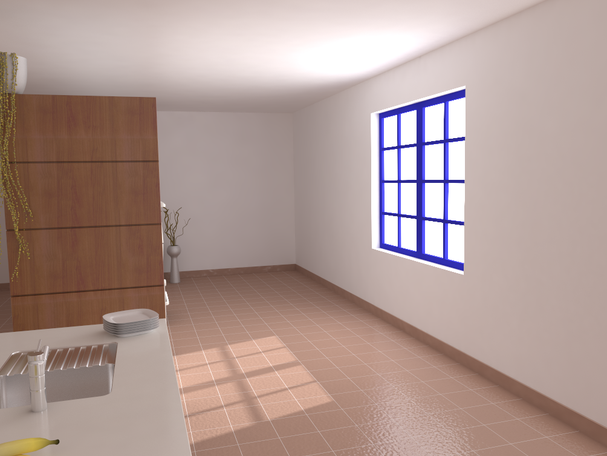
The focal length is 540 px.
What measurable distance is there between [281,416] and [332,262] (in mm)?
3780

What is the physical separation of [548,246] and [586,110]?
0.83 metres

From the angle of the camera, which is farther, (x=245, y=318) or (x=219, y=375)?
(x=245, y=318)

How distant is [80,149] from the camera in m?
3.27

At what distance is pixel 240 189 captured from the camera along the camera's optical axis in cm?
834

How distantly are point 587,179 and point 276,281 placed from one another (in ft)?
17.3

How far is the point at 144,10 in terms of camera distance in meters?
3.23

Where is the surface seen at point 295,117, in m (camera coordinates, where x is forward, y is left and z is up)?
(8.34, 0.13, 1.71)

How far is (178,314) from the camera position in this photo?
5930 millimetres

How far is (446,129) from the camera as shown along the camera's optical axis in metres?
4.48

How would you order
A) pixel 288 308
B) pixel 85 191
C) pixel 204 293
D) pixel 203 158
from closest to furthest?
pixel 85 191
pixel 288 308
pixel 204 293
pixel 203 158

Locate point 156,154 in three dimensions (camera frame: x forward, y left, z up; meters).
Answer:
(3.40, 0.94, 0.47)

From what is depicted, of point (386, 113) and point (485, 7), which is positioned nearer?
point (485, 7)

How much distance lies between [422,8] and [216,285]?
513 cm

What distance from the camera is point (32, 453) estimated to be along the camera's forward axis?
134cm

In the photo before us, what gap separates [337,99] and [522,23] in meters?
3.32

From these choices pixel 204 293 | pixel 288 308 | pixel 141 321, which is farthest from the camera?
pixel 204 293

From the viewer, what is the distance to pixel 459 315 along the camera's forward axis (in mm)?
4225

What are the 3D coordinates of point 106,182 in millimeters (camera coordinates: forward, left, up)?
(3331, 1228, 282)

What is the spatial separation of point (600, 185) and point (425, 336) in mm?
2262

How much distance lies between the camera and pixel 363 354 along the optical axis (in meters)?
4.48

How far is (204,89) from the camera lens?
19.9 feet

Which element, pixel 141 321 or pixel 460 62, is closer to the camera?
pixel 141 321
